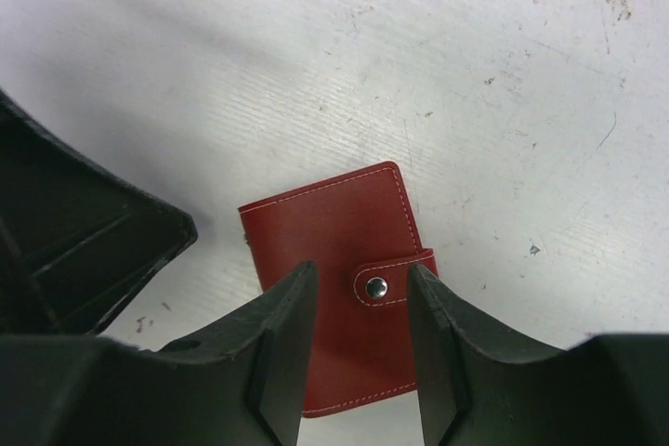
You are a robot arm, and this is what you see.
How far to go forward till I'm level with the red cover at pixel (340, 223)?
I'd say 0.034 meters.
